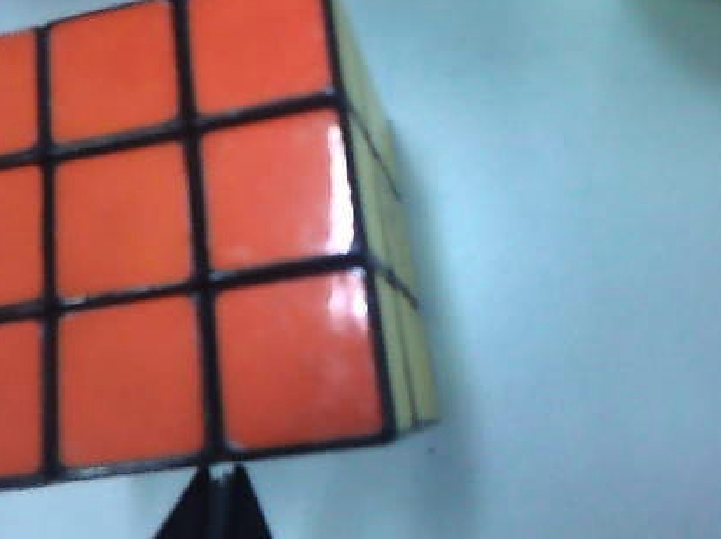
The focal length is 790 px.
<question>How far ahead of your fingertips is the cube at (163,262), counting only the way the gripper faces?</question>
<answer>1.3 cm</answer>
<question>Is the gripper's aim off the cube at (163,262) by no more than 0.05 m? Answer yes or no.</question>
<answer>yes</answer>
